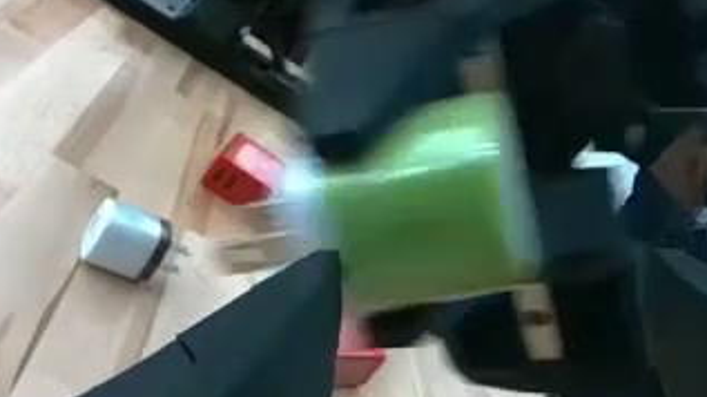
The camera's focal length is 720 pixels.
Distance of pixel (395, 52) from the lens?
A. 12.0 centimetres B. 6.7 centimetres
A.
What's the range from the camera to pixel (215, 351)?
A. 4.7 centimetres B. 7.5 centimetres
B.
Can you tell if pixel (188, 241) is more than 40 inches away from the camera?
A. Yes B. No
B.
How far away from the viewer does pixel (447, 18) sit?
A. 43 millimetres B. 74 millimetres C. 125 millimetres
C.
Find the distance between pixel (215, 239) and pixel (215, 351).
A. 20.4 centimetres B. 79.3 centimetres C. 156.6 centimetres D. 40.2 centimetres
D.
